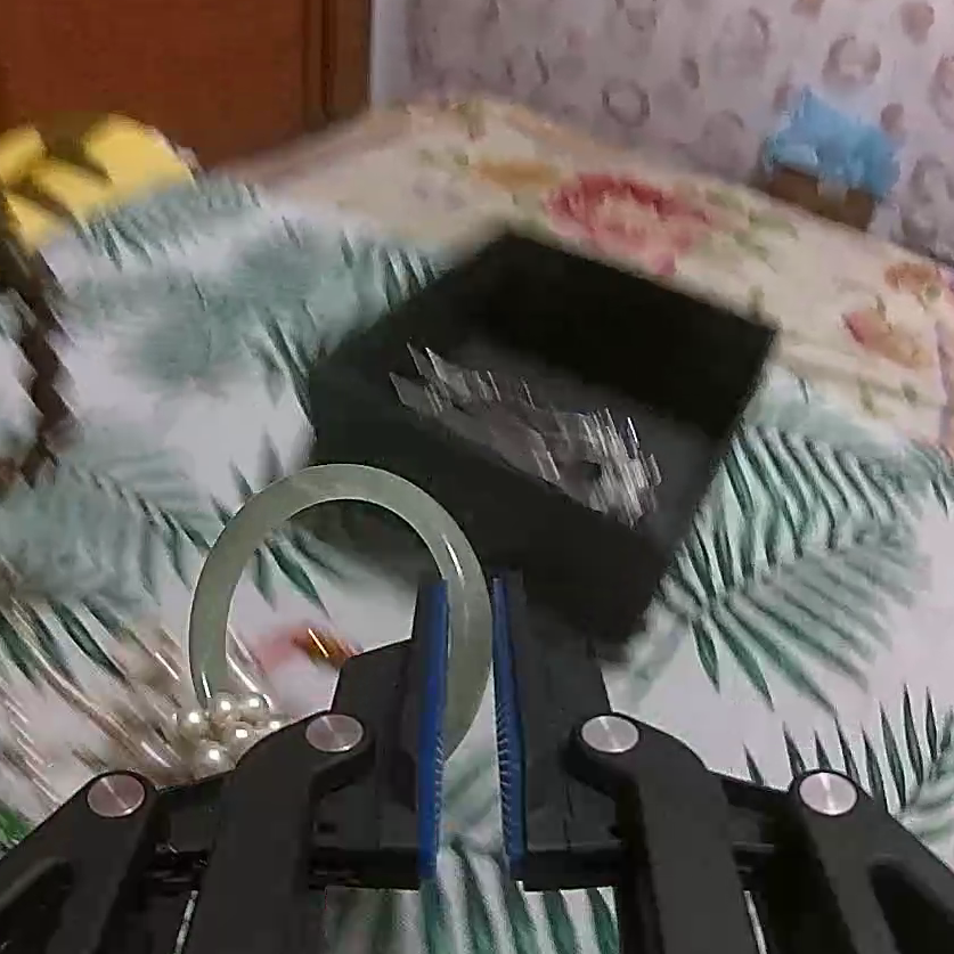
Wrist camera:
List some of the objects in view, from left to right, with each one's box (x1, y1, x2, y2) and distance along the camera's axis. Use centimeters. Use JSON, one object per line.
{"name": "black box", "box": [308, 234, 775, 642], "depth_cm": 29.7}
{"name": "silver jewelry", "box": [391, 345, 662, 524], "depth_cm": 26.3}
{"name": "blue plastic bag", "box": [761, 88, 898, 199], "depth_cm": 165.4}

